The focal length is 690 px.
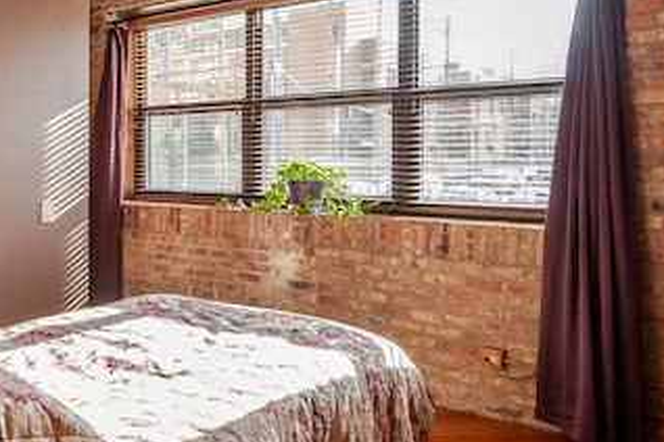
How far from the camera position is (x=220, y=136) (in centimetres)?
493

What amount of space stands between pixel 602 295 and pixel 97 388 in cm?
236

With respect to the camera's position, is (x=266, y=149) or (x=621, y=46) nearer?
(x=621, y=46)

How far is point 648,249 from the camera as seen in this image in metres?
3.38

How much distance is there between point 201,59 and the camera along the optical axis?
4.97 m

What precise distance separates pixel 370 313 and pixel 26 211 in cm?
199

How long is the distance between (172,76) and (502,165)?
2631 millimetres

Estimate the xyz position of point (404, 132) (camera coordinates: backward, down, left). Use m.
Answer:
(-4.12, -0.53, -0.41)

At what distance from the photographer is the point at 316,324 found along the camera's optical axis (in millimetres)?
2600

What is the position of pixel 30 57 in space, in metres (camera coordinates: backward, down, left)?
(-3.17, -0.80, 1.47)

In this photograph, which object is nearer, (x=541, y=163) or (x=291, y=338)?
(x=291, y=338)

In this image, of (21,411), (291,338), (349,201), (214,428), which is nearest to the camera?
(21,411)

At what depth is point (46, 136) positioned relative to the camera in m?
3.25

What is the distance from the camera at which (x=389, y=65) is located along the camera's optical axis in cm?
417

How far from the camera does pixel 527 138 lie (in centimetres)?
377

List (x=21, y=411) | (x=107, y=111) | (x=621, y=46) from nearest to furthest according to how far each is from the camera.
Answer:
(x=21, y=411) → (x=621, y=46) → (x=107, y=111)

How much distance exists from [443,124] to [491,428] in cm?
165

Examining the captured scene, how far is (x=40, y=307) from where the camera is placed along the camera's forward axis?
3285 millimetres

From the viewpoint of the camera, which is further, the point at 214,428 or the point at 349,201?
the point at 349,201

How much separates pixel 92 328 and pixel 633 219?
2432 mm

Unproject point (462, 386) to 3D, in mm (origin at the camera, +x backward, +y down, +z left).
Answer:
(-3853, 883, -677)

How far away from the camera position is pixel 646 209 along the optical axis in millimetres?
3368

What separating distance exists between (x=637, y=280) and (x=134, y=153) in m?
3.67
